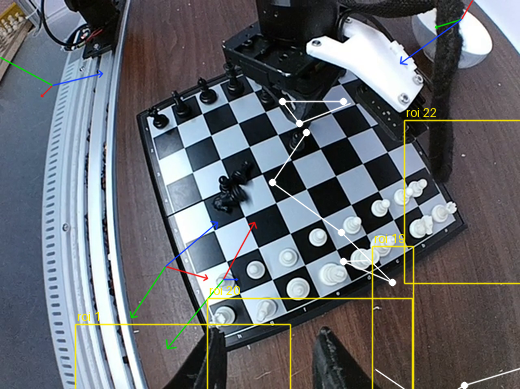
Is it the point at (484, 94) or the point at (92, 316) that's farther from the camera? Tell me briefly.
The farther one is the point at (484, 94).
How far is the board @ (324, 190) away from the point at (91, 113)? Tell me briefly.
Around 34 cm.
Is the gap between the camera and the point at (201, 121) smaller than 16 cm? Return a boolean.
False
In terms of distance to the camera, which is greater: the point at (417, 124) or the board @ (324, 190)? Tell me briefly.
Looks like the board @ (324, 190).
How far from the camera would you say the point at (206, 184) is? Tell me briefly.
Around 27 cm.
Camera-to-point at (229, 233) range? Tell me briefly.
That's 25 cm.
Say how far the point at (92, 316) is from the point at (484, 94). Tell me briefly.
I'd say 59 cm.
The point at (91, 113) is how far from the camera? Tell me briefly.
Its depth is about 34 cm.
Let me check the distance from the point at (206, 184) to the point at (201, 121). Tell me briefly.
Roughly 7 cm.
